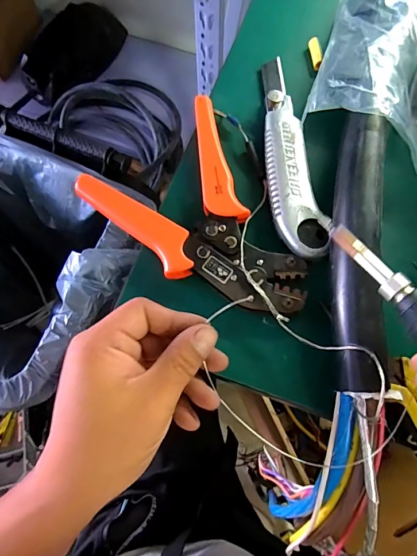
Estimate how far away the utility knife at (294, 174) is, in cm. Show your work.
Edges: (262, 66), (322, 257)
Physical size parallel to the image plane ~ 16.0 cm
Size in the image = sqrt((322 - 262)**2 + (257 - 66)**2) = 200 px
Focal length ~ 380 px
Distance = focal length * physical size / size in the image = 380 * 16.0 / 200 = 30.4 cm
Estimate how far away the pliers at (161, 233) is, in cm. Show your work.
Edges: (78, 177), (302, 308)
Physical size parallel to the image plane ~ 19.4 cm
Size in the image = sqrt((302 - 78)**2 + (308 - 177)**2) = 259 px
Distance = focal length * physical size / size in the image = 380 * 19.4 / 259 = 28.5 cm
